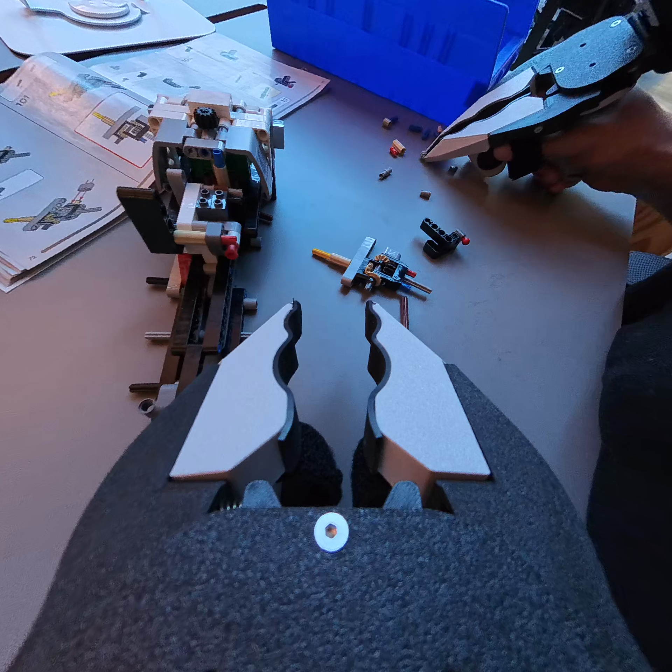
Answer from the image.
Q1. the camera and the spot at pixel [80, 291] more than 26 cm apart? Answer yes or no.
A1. no

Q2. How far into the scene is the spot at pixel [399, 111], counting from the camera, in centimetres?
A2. 34.4 cm

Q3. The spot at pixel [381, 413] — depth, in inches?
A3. 3.0 in

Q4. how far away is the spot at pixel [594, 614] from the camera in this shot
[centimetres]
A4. 4.4 cm

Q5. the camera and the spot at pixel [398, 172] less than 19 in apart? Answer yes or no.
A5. yes

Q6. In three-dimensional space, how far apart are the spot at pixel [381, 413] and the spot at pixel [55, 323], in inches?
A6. 8.0 in

